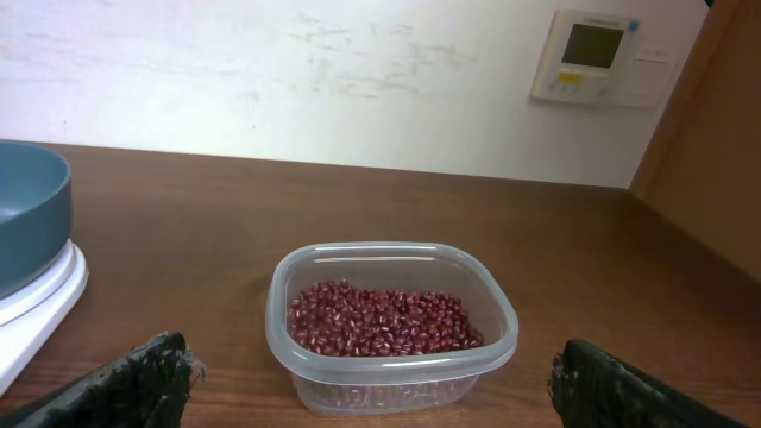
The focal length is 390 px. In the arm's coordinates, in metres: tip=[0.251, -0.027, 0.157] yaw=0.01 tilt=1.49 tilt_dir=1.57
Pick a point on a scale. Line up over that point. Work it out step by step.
Scale: at (36, 308)
Where the gripper would land: below the picture
Error right in the picture ~ -0.229 m
Error up in the picture ~ 0.136 m
Picture right, in the arm's axes = (cos(yaw), sin(yaw)) = (cos(0.01), sin(0.01)) = (1.000, 0.010)
Picture up, in the arm's axes = (-sin(yaw), cos(yaw)) = (-0.010, 1.000)
Move = error right * picture right + error up * picture up = -0.229 * (1.000, 0.010) + 0.136 * (-0.010, 1.000) = (-0.230, 0.134) m
New position = tip + move = (0.251, -0.027) + (-0.230, 0.134) = (0.021, 0.107) m
Length of the move = sqrt((-0.230)**2 + 0.134**2) = 0.266 m
Already lined up (within 0.02 m)? 0.266 >= 0.02, so no
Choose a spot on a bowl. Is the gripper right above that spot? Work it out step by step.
Bowl: at (347, 385)
Where the gripper would land: below the picture
Error right in the picture ~ -0.004 m
Error up in the picture ~ 0.073 m
Picture right, in the arm's axes = (cos(yaw), sin(yaw)) = (cos(0.01), sin(0.01)) = (1.000, 0.010)
Picture up, in the arm's axes = (-sin(yaw), cos(yaw)) = (-0.010, 1.000)
Move = error right * picture right + error up * picture up = -0.004 * (1.000, 0.010) + 0.073 * (-0.010, 1.000) = (-0.005, 0.073) m
New position = tip + move = (0.251, -0.027) + (-0.005, 0.073) = (0.246, 0.046) m
Length of the move = sqrt((-0.005)**2 + 0.073**2) = 0.073 m
Lined up (within 0.02 m)? 0.073 >= 0.02, so no
